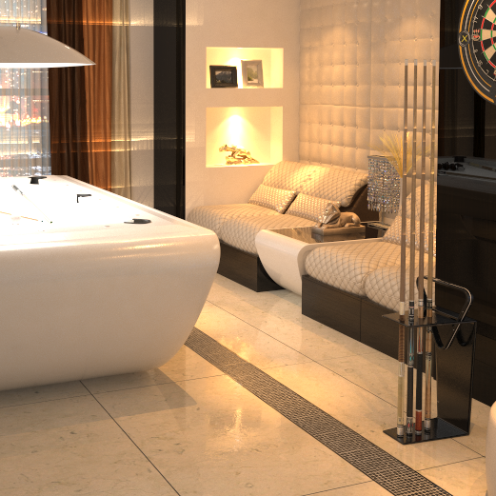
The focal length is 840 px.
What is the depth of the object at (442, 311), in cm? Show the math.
Edges: (424, 276), (445, 349)
Physical span ~ 32.8 cm
Span in pixels = sqrt((445 - 424)**2 + (349 - 276)**2) = 76 px
Depth = focal length * physical span / span in pixels = 840 * 32.8 / 76 = 362.5 cm
